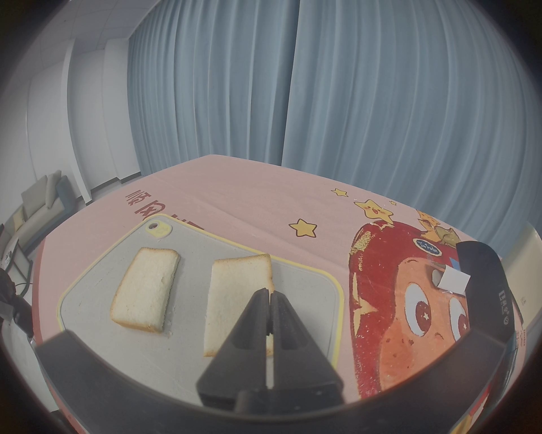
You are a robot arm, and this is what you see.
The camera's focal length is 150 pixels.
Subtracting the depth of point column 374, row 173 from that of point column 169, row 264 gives -55.9 centimeters.
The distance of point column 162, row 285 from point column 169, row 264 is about 2.2 centimeters.
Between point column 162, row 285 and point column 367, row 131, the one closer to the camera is point column 162, row 285.
